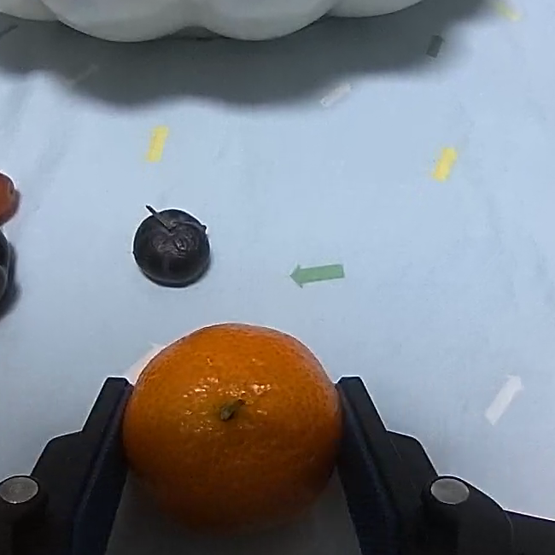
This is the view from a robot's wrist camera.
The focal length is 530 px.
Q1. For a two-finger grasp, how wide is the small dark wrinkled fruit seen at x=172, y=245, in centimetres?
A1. 2.2 cm

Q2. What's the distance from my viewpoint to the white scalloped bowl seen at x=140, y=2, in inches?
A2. 5.7 in

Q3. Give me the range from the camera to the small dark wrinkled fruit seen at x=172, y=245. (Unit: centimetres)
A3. 14.2 cm

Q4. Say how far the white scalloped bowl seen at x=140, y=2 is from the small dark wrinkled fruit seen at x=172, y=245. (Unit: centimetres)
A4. 7.4 cm

